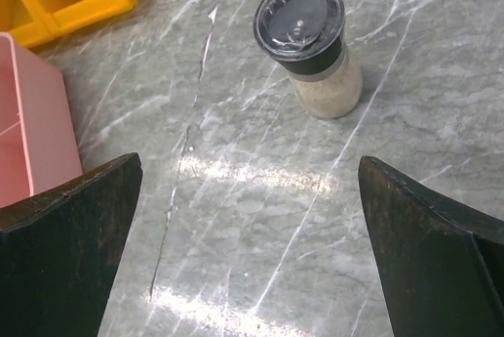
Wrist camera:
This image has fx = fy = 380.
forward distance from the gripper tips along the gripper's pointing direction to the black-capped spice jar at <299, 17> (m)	0.131
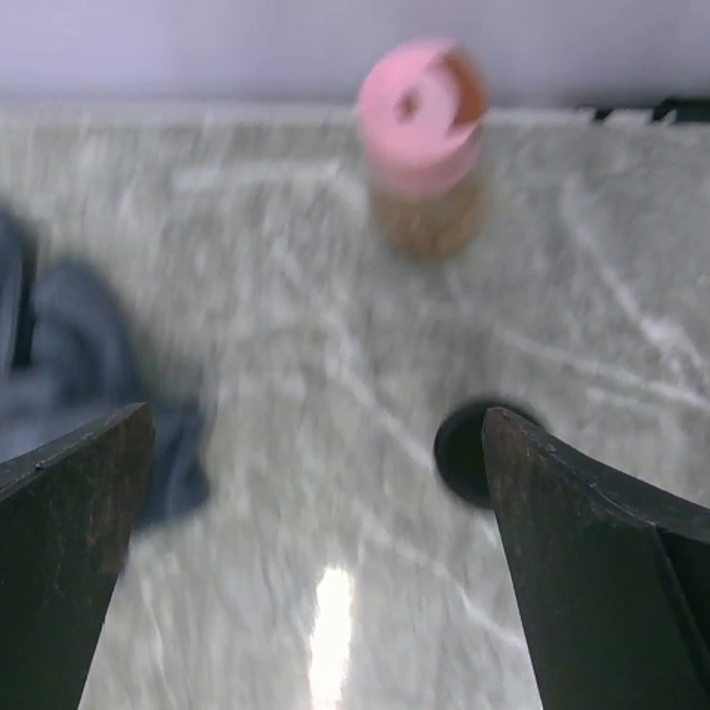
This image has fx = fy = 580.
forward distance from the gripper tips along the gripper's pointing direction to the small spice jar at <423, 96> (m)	0.126
